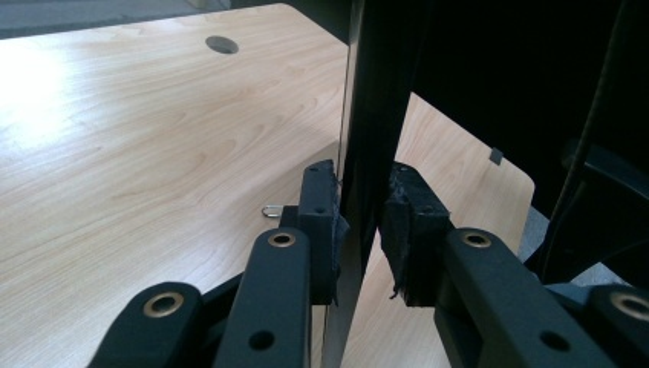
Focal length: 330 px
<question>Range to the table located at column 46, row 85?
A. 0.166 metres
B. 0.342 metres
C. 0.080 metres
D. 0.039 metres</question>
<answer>B.</answer>
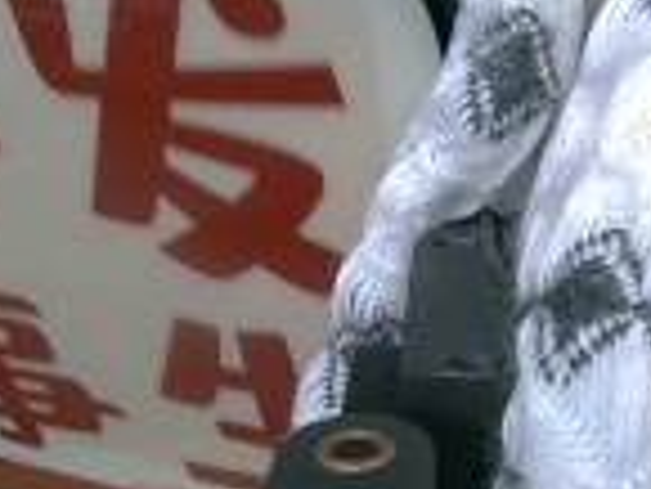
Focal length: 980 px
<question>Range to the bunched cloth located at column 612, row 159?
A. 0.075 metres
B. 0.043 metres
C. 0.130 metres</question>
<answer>A.</answer>
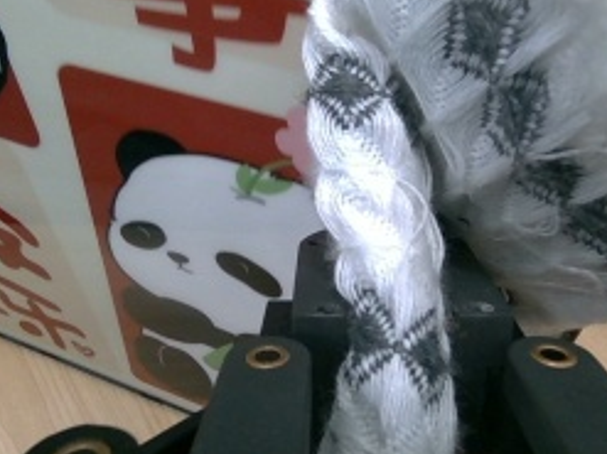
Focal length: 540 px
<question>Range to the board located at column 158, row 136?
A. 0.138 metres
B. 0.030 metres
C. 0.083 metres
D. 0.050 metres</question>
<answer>A.</answer>
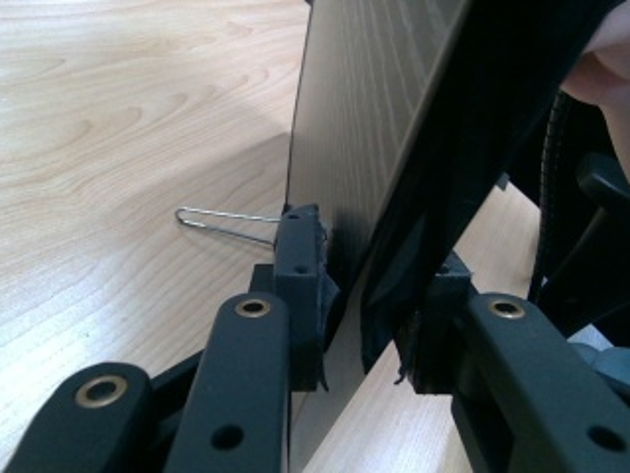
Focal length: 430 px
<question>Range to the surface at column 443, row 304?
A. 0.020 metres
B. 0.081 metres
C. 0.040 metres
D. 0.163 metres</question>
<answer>B.</answer>
